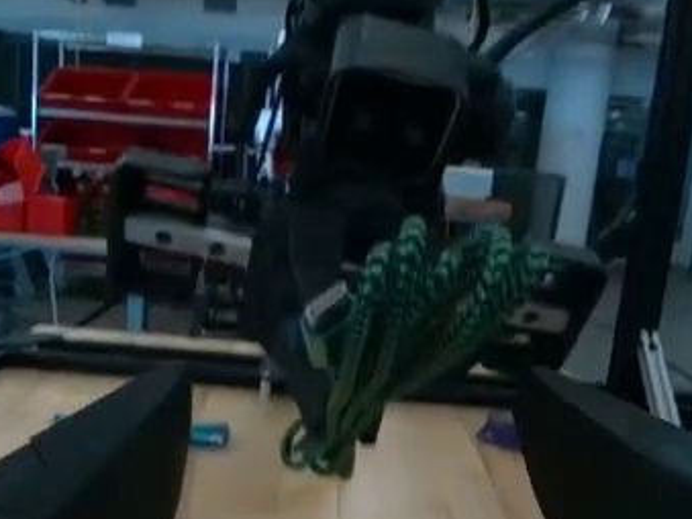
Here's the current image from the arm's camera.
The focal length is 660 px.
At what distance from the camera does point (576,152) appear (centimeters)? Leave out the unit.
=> 507.5
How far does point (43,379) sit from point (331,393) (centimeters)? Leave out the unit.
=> 65.4
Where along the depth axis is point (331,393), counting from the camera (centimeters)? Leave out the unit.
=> 18.0
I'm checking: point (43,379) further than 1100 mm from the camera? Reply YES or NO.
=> NO
